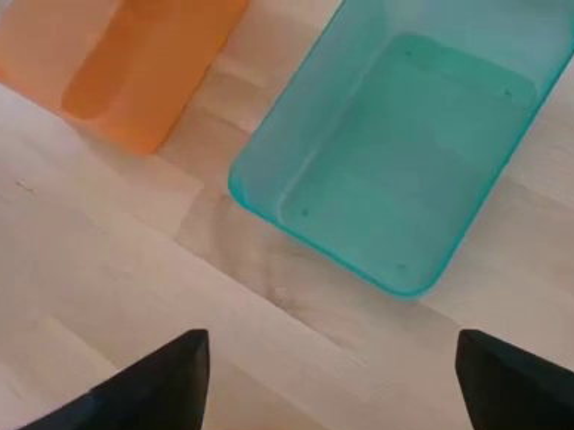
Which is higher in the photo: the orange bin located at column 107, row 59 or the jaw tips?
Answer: the orange bin located at column 107, row 59
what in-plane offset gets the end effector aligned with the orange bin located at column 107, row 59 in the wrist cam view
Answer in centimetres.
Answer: 14.8 to the left and 7.3 up
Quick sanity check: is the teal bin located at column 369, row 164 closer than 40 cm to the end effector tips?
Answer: yes
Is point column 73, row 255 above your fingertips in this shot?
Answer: yes
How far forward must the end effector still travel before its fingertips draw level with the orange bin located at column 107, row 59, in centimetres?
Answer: 27.7
